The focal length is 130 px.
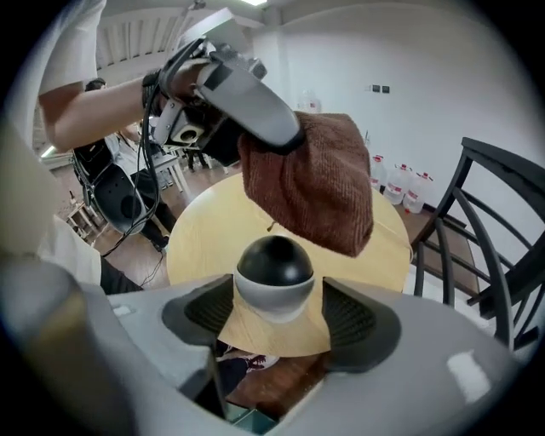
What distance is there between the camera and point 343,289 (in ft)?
0.176

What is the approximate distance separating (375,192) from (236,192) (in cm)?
45.7

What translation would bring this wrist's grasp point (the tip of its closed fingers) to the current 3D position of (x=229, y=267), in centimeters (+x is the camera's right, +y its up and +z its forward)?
(-7.7, -4.1, 10.4)

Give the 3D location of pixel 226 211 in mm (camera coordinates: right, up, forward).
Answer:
(-140, 9, 341)

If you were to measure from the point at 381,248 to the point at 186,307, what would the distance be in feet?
0.955

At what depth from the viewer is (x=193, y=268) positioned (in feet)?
0.689

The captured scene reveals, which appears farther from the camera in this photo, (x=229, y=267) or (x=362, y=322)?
(x=229, y=267)

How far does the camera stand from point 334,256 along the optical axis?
20.9 centimetres

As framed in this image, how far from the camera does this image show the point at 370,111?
0.988 m

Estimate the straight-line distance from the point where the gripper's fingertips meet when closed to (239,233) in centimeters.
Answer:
18.2

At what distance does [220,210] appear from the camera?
1.133 feet

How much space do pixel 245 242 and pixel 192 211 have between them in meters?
0.233

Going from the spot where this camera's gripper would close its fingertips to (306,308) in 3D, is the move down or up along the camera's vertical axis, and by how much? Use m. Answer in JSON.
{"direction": "down", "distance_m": 0.077}

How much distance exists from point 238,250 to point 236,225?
2.96 inches

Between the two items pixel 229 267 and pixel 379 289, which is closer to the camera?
pixel 379 289

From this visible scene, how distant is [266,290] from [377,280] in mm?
208

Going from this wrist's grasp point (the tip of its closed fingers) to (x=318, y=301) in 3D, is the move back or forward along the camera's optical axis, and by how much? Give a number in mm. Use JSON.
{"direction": "forward", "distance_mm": 52}

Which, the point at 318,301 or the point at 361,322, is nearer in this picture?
the point at 361,322

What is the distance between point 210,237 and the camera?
0.886 ft

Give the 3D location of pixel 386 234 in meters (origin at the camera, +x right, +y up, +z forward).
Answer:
(0.233, -0.042, 0.224)

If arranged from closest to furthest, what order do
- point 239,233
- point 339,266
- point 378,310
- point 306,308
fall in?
point 378,310, point 306,308, point 339,266, point 239,233

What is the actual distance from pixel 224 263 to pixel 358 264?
0.781 feet

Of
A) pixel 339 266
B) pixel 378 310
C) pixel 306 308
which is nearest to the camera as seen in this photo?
pixel 378 310

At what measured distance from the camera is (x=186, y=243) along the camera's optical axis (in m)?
0.256

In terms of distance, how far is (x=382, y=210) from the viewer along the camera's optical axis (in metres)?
0.280

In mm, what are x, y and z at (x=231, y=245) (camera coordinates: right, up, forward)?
(-92, -63, 249)

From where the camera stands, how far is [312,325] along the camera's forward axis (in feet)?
0.439
